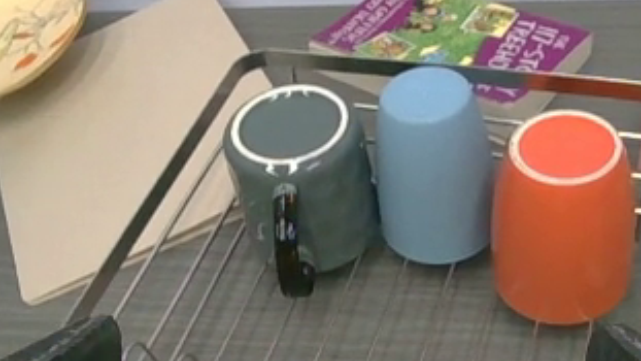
> Which way, left or right, is the wrong direction to pan the camera to centre the orange cup located at (561, 211)?
Left
> From the camera's viewpoint, on which side of the light-blue cup located at (433, 145) is the orange cup located at (561, 211) located: right or left?
Right
> If this image were a map with north pointing down, which of the grey mug or the orange cup located at (561, 211) would lie further north?
The orange cup
> Which way in the image would the grey mug need to slide to cover the light-blue cup located at (433, 145), left or right?
Right
